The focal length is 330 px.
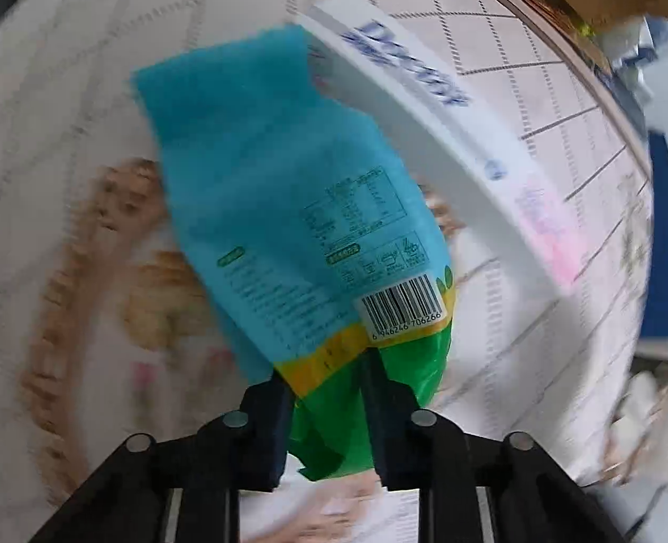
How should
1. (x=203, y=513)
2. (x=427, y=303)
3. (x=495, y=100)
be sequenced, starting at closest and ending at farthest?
(x=203, y=513), (x=427, y=303), (x=495, y=100)

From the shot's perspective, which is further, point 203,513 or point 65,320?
point 65,320

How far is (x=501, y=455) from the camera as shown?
68 millimetres

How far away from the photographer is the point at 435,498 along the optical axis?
5.1 cm

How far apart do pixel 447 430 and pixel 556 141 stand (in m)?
0.327

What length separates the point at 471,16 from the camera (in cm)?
24.6

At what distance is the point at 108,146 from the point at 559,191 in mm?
371

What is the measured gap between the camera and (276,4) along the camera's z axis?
18.9cm

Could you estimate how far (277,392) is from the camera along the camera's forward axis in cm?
9.6

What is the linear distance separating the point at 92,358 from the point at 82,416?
0.042 metres

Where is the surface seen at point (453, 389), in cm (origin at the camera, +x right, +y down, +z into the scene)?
(8.4, 8.2, 20.7)

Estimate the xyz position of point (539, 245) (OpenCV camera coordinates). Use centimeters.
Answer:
(14.5, -1.8, 19.6)

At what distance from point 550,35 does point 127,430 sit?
60.3cm

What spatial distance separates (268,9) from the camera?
0.187 metres

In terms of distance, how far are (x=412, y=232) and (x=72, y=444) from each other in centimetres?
23.6

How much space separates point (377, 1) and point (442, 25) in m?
0.067

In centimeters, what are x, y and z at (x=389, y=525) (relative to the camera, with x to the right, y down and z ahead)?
(4.3, 19.5, 19.1)

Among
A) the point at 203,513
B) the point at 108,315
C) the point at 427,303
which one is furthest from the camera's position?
the point at 108,315

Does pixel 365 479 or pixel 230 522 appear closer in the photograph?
pixel 230 522

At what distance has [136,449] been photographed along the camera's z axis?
6.3 centimetres

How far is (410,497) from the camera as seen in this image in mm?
196

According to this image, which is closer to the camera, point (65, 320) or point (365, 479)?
point (65, 320)

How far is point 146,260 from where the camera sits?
0.161m
